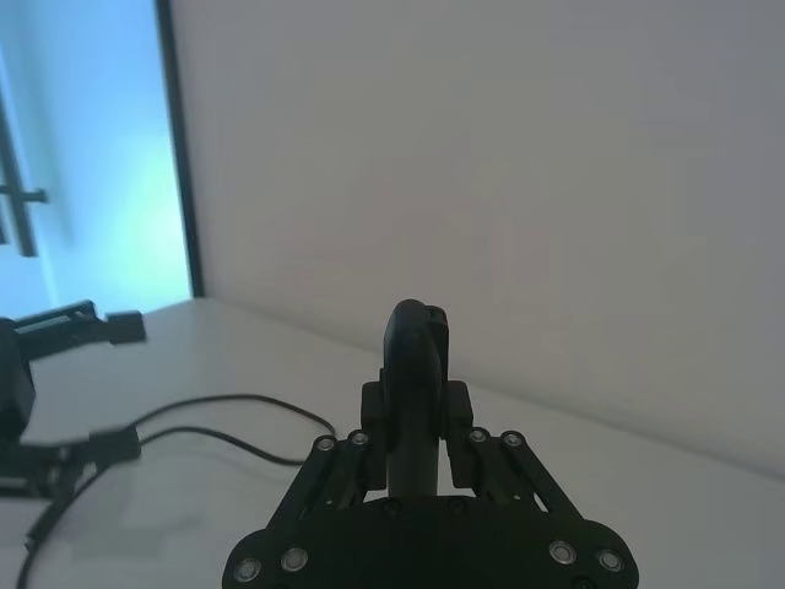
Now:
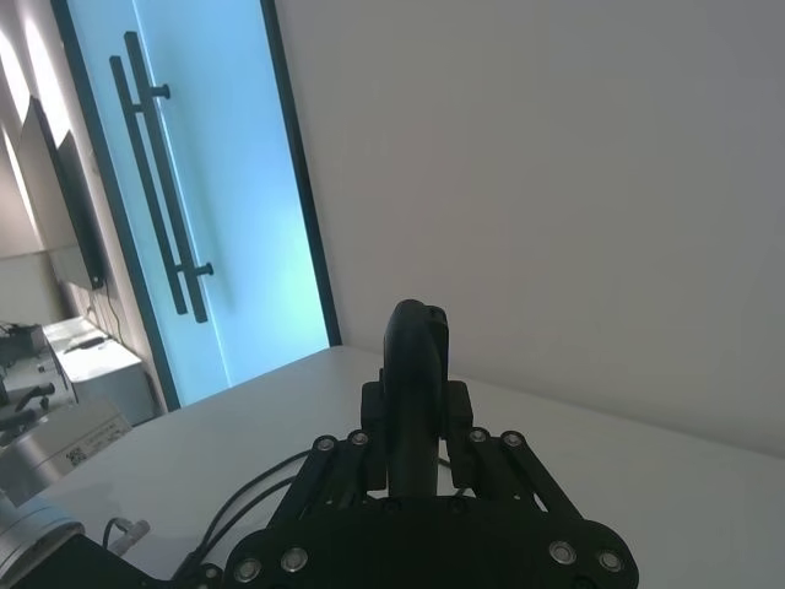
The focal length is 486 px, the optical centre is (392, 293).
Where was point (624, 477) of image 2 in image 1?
hidden
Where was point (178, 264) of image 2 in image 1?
[1, 185]
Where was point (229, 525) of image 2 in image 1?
[96, 474]
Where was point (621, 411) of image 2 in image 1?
[465, 371]
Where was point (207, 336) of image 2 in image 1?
[34, 271]
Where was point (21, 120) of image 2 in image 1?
out of view
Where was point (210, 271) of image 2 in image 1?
[42, 199]
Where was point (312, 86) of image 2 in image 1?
[194, 16]
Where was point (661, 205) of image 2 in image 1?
[518, 202]
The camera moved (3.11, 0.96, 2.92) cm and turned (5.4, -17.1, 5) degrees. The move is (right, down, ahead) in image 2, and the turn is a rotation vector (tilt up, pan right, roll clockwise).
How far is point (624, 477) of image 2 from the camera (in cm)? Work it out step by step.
In image 1: hidden, so can't triangulate
Depth ~ 38.8 cm
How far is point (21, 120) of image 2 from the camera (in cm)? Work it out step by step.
In image 1: out of view, so can't triangulate
Depth ~ 296.7 cm
